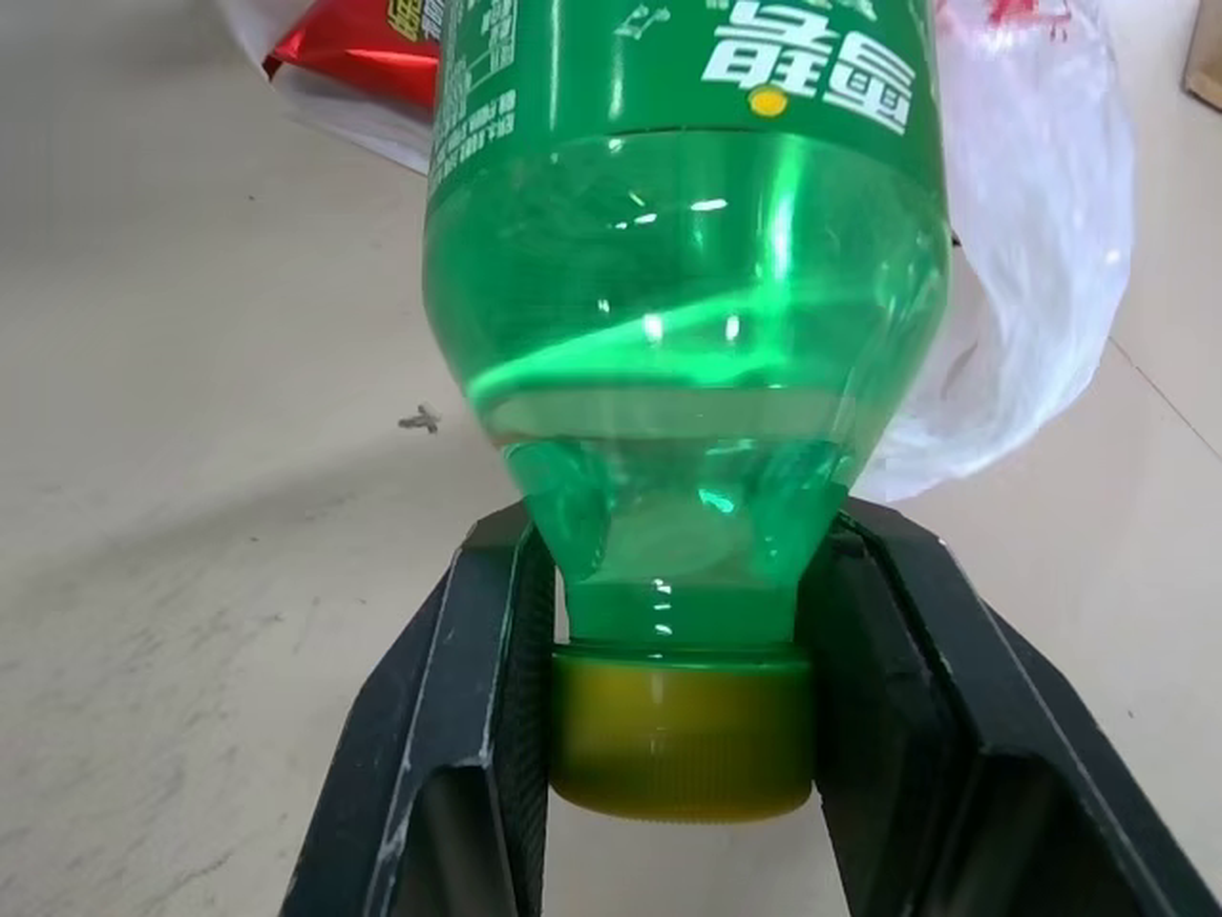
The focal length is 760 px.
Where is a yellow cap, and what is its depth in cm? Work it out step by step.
Location: (655, 740)
Endpoints: (552, 731), (812, 742)
Apparent span = sqrt((812 - 552)**2 + (742 - 731)**2) = 260 px
Actual span ~ 2.5 cm
Distance from the camera = focal length * actual span / apparent span = 760 * 2.5 / 260 = 7.3 cm
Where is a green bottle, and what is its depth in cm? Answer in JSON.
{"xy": [690, 239], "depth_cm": 6.3}
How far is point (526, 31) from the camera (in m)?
0.068
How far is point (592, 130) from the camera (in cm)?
6.4
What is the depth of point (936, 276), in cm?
7.2
